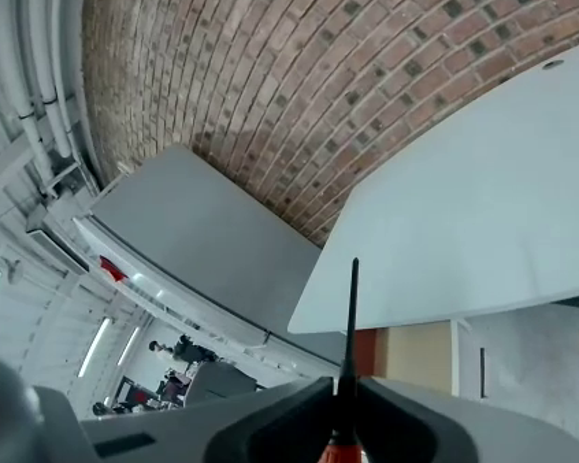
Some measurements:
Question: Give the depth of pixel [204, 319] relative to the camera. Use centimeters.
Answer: Around 79.2 cm

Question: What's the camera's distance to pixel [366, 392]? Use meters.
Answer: Around 0.074 m

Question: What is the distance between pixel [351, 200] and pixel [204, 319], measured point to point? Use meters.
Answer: Around 0.727 m

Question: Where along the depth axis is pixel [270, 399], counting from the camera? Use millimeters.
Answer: Around 69 mm

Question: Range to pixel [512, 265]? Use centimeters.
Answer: Around 12.1 cm

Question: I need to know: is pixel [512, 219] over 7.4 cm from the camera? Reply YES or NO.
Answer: YES

